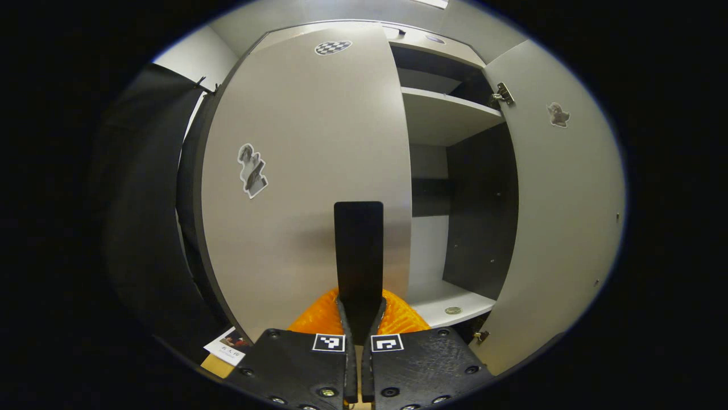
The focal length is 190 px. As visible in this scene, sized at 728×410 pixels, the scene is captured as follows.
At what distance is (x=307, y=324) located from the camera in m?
0.077

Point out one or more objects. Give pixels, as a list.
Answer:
- small round disc (453, 310)
- card (227, 344)
